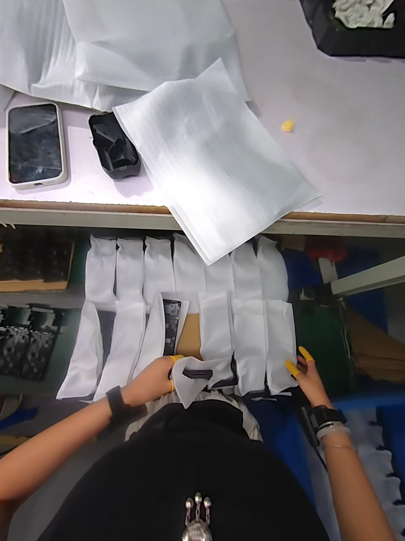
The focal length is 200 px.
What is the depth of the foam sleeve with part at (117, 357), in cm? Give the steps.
Edge pixels: (121, 301), (97, 400)
Physical size across the view ≈ 27.4 cm
Size in pixels = √((121 - 97)² + (400 - 301)²) = 102 px
Distance = focal length × physical size / size in pixels = 200 × 27.4 / 102 = 53.7 cm
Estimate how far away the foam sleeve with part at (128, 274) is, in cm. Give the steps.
Edge pixels: (129, 238), (129, 301)
Physical size across the view ≈ 18.8 cm
Size in pixels = 301 - 238 = 63 px
Distance = focal length × physical size / size in pixels = 200 × 18.8 / 63 = 59.7 cm
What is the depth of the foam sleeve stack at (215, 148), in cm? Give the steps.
Edge pixels: (165, 82), (262, 231)
Physical size across the view ≈ 25.0 cm
Size in pixels = √((262 - 165)² + (231 - 82)²) = 178 px
Distance = focal length × physical size / size in pixels = 200 × 25.0 / 178 = 28.1 cm
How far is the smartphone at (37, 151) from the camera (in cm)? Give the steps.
Edge pixels: (37, 103), (37, 187)
Physical size across the view ≈ 12.5 cm
Size in pixels = 187 - 103 = 84 px
Distance = focal length × physical size / size in pixels = 200 × 12.5 / 84 = 29.8 cm
